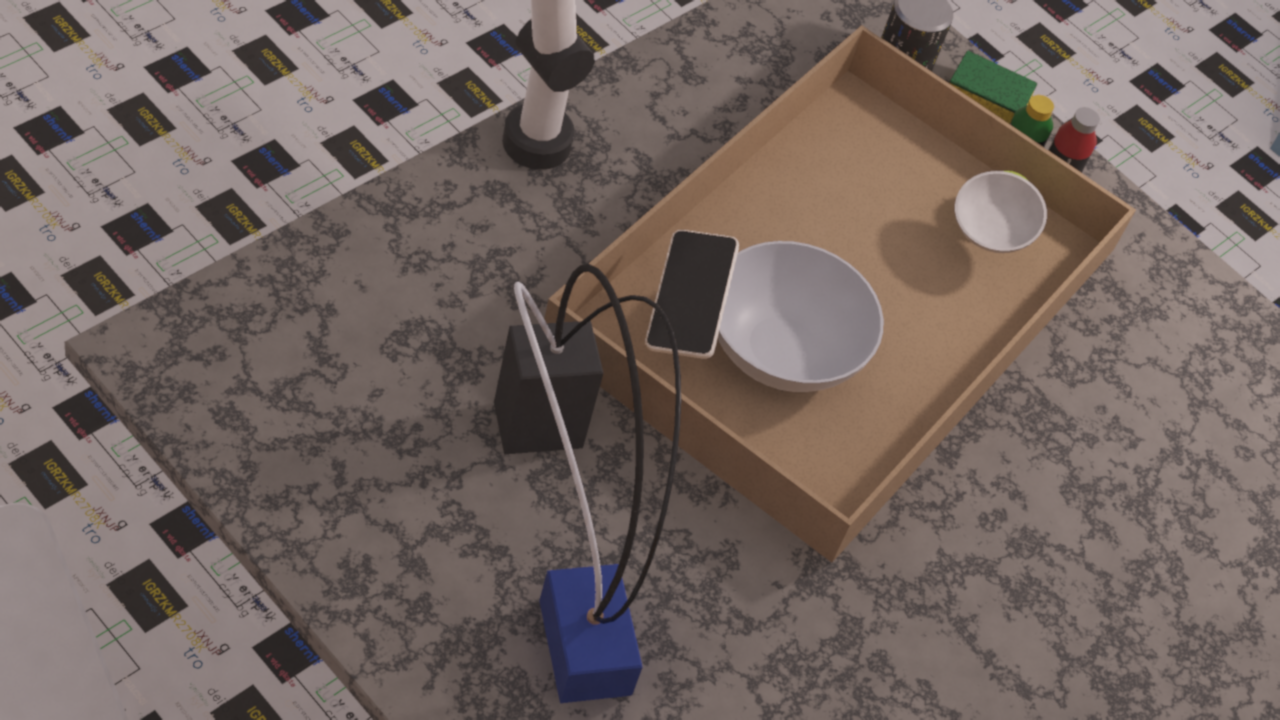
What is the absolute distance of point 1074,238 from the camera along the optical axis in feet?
8.282

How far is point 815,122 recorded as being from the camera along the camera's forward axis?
256.3 cm

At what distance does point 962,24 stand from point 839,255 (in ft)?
5.490

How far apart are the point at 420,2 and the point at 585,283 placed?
1.621m

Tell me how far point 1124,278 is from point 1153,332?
3.17 inches

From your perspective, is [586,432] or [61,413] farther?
[61,413]

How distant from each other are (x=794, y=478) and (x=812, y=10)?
0.770 m

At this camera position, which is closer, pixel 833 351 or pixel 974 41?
pixel 833 351

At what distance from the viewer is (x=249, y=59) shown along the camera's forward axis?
3630mm

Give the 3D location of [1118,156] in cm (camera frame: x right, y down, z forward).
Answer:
(87.2, -37.1, 385.7)

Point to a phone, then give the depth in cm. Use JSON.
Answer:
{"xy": [693, 293], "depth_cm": 227.8}

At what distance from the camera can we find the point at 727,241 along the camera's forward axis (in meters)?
2.309

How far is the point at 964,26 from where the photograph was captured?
13.090 ft

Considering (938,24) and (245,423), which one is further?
(938,24)

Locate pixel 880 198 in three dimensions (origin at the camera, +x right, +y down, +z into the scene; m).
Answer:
(0.285, -0.191, 2.508)

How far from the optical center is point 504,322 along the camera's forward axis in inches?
90.87

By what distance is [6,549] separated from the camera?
98.18 inches

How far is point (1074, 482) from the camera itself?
2315mm

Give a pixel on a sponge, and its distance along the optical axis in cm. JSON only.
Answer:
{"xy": [992, 85], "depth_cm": 260.4}
